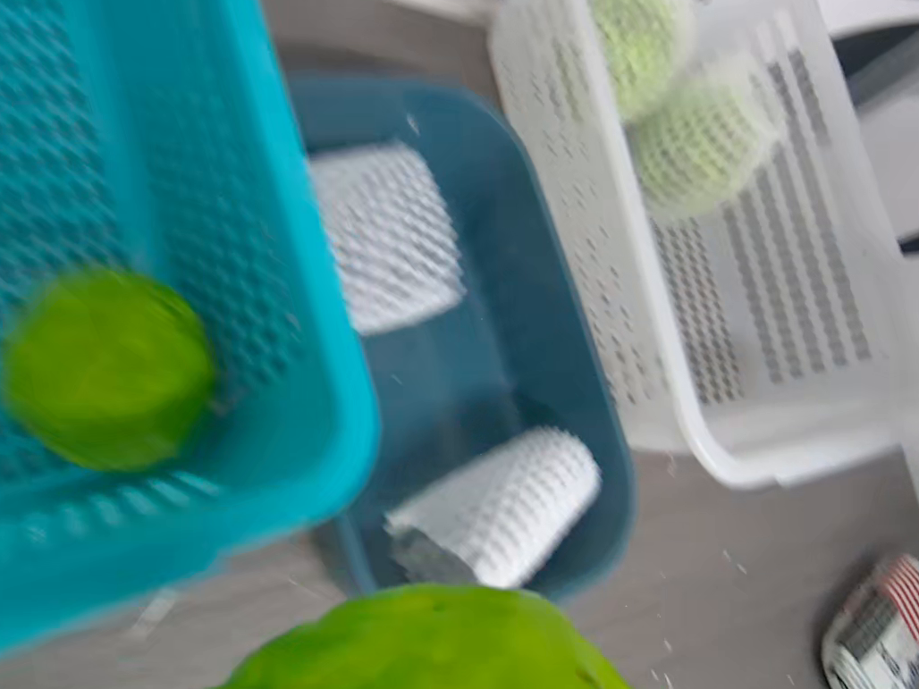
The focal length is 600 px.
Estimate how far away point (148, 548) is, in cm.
16.0
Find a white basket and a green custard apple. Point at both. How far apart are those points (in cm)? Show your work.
White basket: at (746, 321), depth ≈ 45.4 cm
Green custard apple: at (109, 357), depth ≈ 19.9 cm
Gap across the image ≈ 36.8 cm
Depth gap = 45.4 - 19.9 = 25.5 cm
Distance = √(gap across the image² + depth gap²) = √(36.8² + 25.5²) = 44.8 cm
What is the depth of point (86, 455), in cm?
21.6
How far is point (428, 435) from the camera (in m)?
0.326
